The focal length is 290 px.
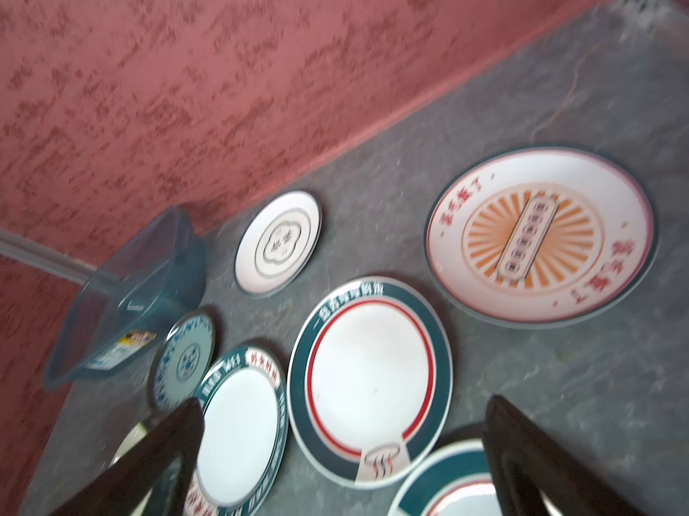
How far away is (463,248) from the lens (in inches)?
12.04

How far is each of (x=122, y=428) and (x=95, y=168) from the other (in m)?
0.44

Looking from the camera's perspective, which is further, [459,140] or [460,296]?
[459,140]

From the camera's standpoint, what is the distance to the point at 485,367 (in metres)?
0.26

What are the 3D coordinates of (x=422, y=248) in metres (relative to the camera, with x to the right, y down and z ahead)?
(0.091, -0.011, 0.339)

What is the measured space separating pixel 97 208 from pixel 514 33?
0.82 meters

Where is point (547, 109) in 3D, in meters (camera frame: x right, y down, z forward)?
(0.233, -0.160, 0.332)

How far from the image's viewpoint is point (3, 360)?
0.61 m

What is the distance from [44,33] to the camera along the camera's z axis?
0.36m

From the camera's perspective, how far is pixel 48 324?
0.69 meters

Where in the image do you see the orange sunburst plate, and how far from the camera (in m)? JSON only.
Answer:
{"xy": [539, 237], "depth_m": 0.272}

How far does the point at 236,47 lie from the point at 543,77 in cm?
40.1

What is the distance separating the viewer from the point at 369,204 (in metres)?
0.41

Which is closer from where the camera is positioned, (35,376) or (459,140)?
(459,140)

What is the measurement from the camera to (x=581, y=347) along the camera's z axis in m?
0.23

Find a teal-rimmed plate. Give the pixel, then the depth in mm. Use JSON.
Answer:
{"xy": [369, 379], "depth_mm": 299}

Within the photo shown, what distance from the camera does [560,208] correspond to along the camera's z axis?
0.891ft

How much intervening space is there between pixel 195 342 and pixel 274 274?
0.577 feet

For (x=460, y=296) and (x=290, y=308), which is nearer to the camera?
(x=460, y=296)
